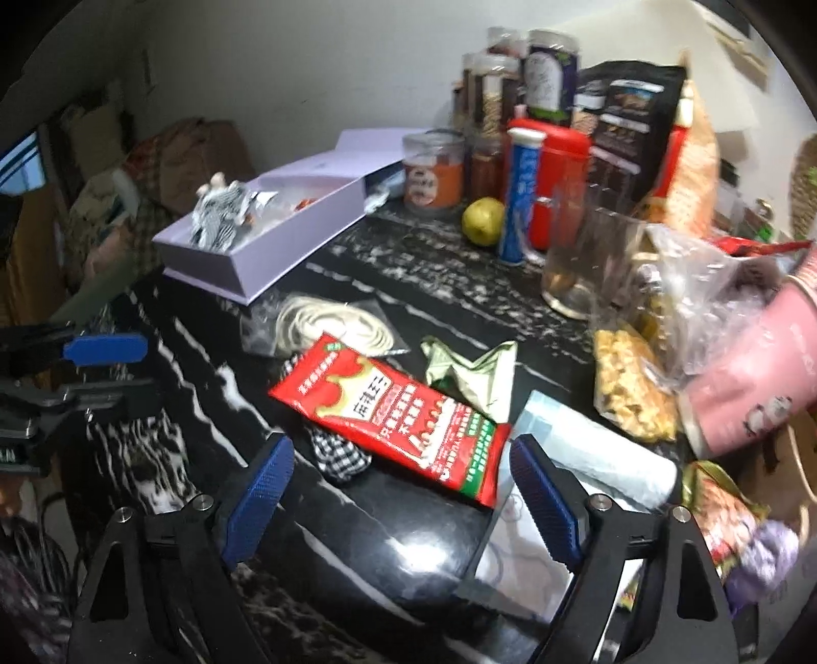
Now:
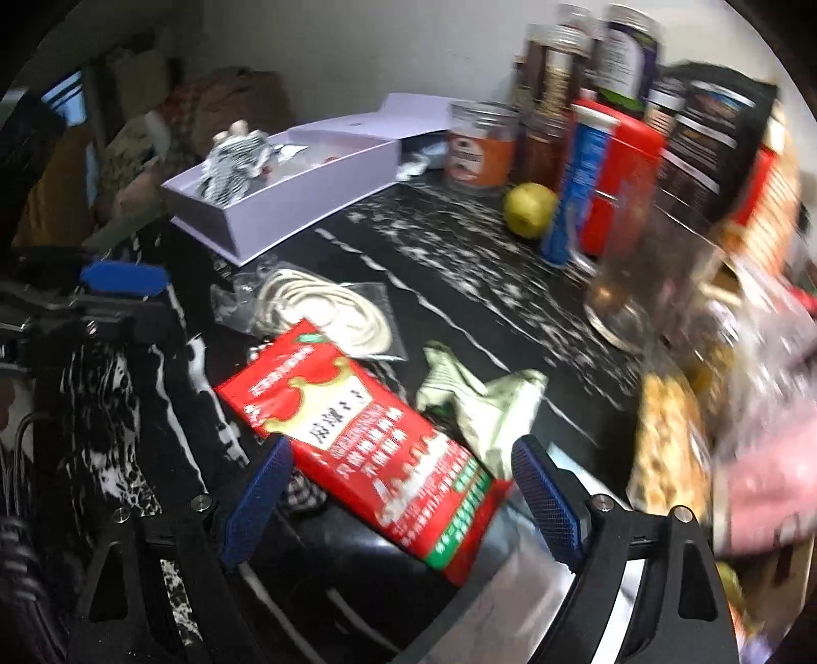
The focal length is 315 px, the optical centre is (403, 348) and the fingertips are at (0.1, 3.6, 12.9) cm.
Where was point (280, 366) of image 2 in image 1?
[316, 369]
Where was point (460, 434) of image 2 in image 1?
[463, 396]
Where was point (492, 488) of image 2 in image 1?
[496, 430]
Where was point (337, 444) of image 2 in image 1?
[375, 415]
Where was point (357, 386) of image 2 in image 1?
[379, 374]
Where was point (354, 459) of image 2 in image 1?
[390, 424]
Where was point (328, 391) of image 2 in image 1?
[358, 380]
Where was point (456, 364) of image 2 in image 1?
[447, 351]
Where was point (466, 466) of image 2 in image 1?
[472, 418]
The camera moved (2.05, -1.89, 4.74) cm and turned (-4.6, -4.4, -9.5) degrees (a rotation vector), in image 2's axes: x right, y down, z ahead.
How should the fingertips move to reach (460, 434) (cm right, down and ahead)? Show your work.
Same point in image 1: (463, 396)
Lens distortion: small
Without the rotation = (463, 396) rotated by (4.6, 4.4, 9.5) degrees = (481, 382)
Shift in y = 382 - 434 = -52 px
Pixels from centre = 382 - 348 = 34 px
Depth = (focal length * move down - pixels from centre * move ahead) / shift = (315 * (-1.89) - 34 * 4.74) / (-52) = (-595.35 - 161.16) / (-52) = -756.51 / (-52) = 14.5 cm
Right of the camera: about 2.8 cm
Down from the camera: about 4.1 cm
Offset = (right, down, depth) - fingertips = (2.8, 4.1, 14.5) - (0.1, 3.6, 12.9) = (2.7, 0.5, 1.6) cm
Between the fingers? maybe
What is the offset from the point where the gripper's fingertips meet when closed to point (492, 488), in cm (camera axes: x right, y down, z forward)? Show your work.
Same point in image 1: (496, 430)
Lens distortion: too large to triangulate
Estimated depth: about 12.7 cm
Right of the camera: about 4.0 cm
Down from the camera: about 6.3 cm
Offset = (right, down, depth) - fingertips = (4.0, 6.3, 12.7) - (0.1, 3.6, 12.9) = (3.9, 2.7, -0.2) cm
Between the fingers? no
